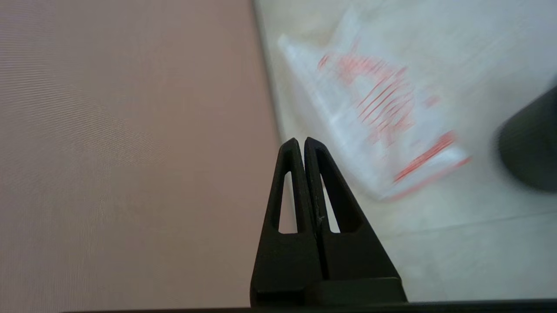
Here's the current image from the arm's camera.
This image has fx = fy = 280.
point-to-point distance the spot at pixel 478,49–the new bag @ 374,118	35.8 cm
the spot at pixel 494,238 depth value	63.6 cm
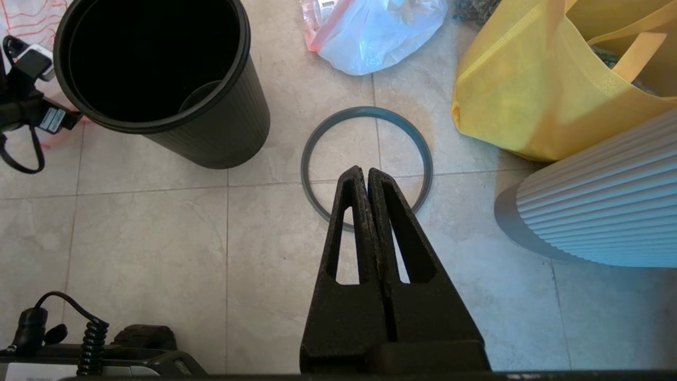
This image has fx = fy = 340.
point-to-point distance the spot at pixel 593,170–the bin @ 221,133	49.5 cm
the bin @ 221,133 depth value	51.6 cm
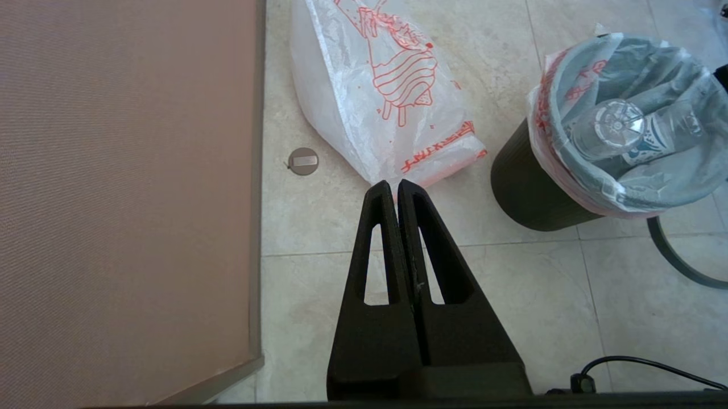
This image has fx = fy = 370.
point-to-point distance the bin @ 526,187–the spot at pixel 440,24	50.0 cm
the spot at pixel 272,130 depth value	74.5 cm
